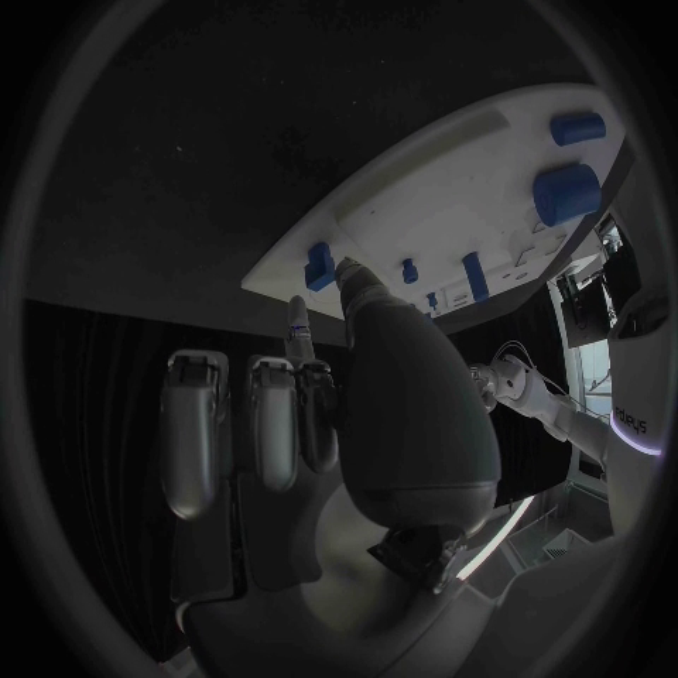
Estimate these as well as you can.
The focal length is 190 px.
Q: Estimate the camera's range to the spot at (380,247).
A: 134 mm
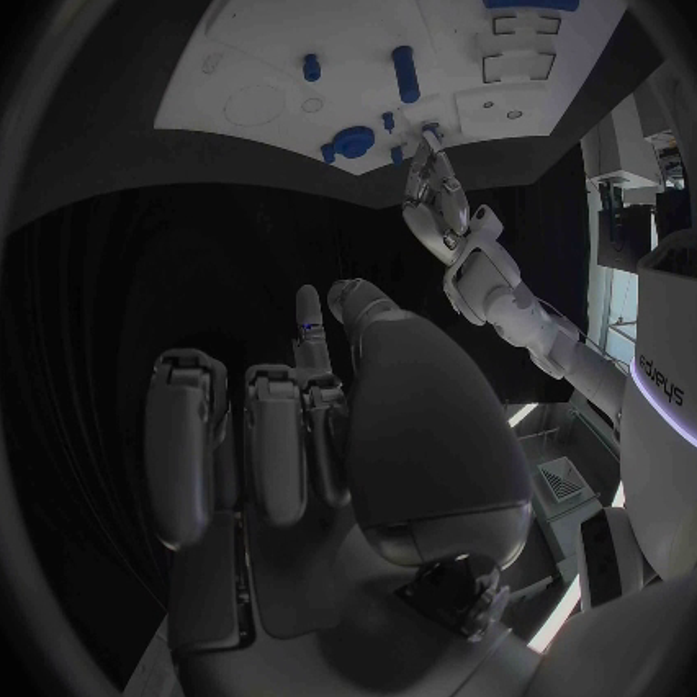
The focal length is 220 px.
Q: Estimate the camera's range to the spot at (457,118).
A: 215 mm
